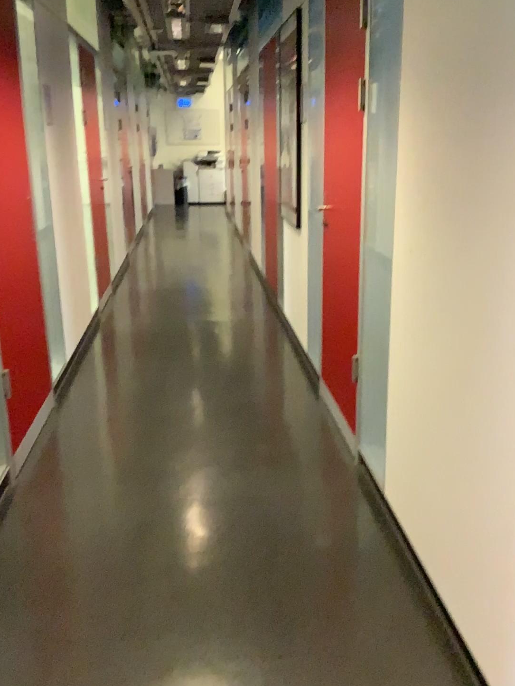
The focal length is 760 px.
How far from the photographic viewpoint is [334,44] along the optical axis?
12.1 feet

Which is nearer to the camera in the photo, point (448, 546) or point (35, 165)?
point (448, 546)

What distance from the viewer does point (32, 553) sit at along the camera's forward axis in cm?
267

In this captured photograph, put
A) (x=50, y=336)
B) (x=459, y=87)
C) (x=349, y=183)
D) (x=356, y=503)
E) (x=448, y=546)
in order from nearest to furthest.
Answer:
(x=459, y=87) < (x=448, y=546) < (x=356, y=503) < (x=349, y=183) < (x=50, y=336)

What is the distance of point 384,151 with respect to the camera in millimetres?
2927

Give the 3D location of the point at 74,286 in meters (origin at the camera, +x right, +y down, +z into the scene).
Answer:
(-1.16, -0.36, 4.87)

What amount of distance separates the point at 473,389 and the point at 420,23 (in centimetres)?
112

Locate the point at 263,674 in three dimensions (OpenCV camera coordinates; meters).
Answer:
(0.02, 0.89, 2.03)

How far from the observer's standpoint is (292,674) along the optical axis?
6.66 ft

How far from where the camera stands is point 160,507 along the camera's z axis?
2980 mm

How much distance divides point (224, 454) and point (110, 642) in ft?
4.47

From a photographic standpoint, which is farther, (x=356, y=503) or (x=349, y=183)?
(x=349, y=183)

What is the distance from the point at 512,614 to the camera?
1.72 m

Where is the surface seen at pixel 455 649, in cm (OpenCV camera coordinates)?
(56, 87, 212)

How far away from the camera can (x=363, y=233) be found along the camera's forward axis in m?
3.17

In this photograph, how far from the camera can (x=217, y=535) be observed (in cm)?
276

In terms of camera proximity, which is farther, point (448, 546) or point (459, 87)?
point (448, 546)

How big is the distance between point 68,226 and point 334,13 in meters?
2.06

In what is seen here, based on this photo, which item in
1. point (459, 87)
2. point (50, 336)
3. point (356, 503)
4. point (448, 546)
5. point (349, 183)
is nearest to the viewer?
point (459, 87)

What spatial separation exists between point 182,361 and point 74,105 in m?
1.80

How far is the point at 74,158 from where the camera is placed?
194 inches

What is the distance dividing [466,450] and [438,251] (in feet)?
1.96

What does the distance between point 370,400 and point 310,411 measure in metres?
0.81
